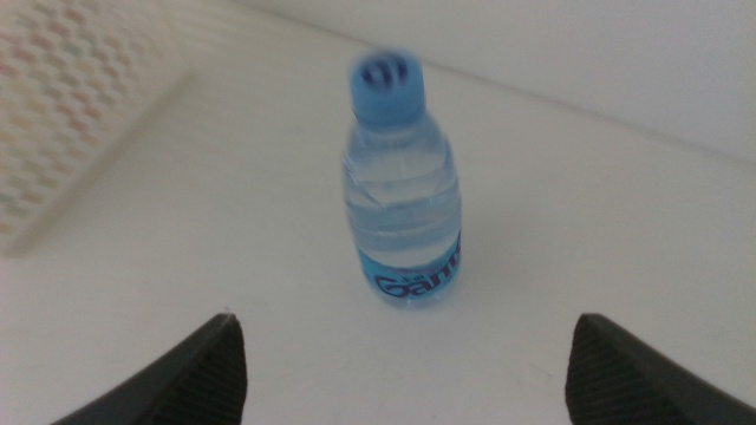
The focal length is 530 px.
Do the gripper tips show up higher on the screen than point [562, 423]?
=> Yes.
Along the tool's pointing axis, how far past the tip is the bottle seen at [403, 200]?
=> 6.0 inches along the approach axis.
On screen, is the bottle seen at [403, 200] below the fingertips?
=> No.
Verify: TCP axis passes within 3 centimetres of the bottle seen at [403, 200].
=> Yes
